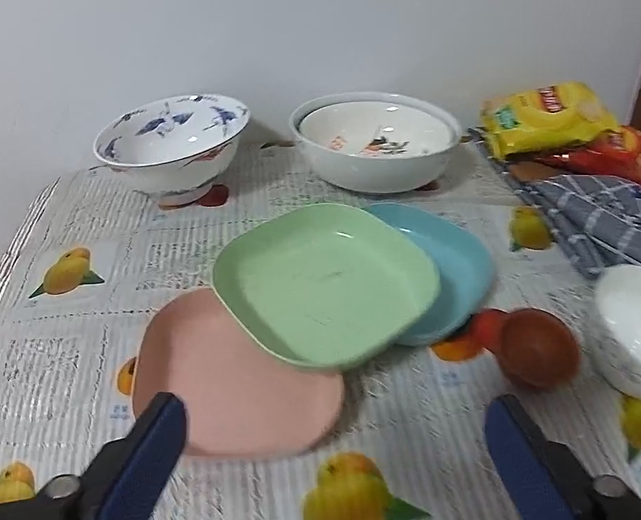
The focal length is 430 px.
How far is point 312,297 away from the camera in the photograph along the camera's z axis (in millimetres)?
318

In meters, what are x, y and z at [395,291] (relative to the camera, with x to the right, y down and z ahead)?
(0.054, 0.022, 0.307)

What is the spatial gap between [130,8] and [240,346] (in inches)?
17.07

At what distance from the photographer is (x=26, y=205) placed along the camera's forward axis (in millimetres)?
559

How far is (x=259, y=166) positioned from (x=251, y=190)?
55 mm

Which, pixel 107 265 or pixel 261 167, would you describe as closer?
pixel 107 265

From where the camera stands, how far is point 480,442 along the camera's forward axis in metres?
0.26

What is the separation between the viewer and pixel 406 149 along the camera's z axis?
0.53 metres

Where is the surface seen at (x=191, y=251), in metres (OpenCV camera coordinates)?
(-0.125, -0.009, 0.405)

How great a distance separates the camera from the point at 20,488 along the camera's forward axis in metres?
0.22

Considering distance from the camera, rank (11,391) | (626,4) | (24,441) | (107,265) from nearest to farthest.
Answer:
(24,441) → (11,391) → (107,265) → (626,4)

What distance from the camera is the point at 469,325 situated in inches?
13.12

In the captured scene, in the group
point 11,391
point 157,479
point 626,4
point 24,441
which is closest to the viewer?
point 157,479

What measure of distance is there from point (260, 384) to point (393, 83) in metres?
0.44

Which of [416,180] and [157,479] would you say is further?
[416,180]

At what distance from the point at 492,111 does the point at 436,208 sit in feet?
0.66

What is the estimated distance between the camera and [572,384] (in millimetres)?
286

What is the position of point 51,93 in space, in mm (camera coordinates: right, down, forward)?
(-365, -231, 470)

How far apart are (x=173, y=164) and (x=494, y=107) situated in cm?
41.6

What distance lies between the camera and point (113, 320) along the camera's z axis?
338 mm

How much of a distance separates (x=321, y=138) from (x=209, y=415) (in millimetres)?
365

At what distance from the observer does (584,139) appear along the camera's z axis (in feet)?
1.51

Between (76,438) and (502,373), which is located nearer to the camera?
(76,438)
